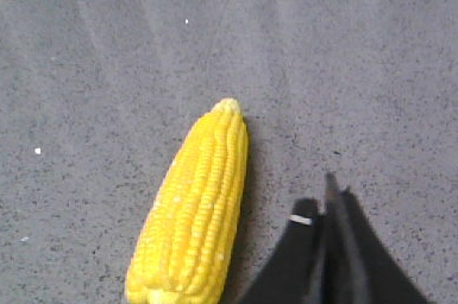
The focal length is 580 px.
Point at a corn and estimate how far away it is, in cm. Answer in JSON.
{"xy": [190, 219], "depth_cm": 32.0}
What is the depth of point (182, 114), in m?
0.48
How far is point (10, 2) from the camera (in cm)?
69.5
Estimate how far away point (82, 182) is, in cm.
42.1
